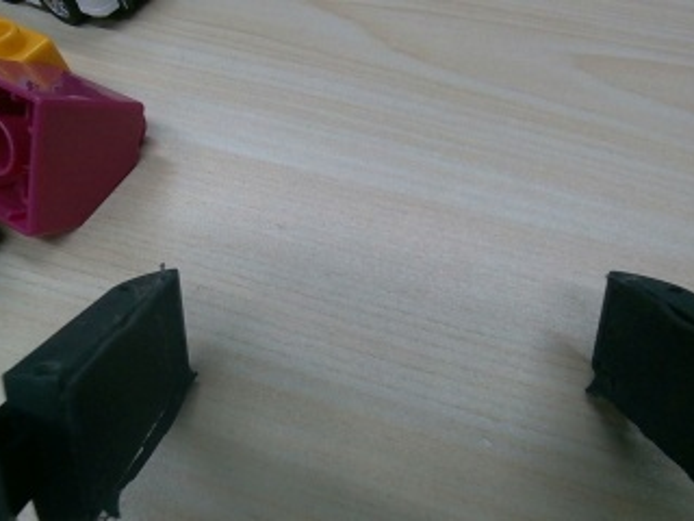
### Depth of the magenta brick seen at x=27, y=153 from the viewer in cm?
10.6 centimeters

### Say the depth of point x=534, y=450. Answer in cm.
9.2 centimeters

### Need the camera-distance difference: point x=467, y=135 minus point x=29, y=116. Answer in cm.
2.4 centimeters

### How far from the camera would you say point x=476, y=391 is in cm?
9.7 centimeters

### From the camera's point of view, is point x=558, y=493 more than 5 centimeters away?
Yes

### Depth to point x=348, y=268, please. Answer in cm.
11.1 centimeters

### Find the real distance, not the image one, between point x=476, y=391 and the magenta brick seen at x=27, y=153. Answer in cm.
11.2 centimeters

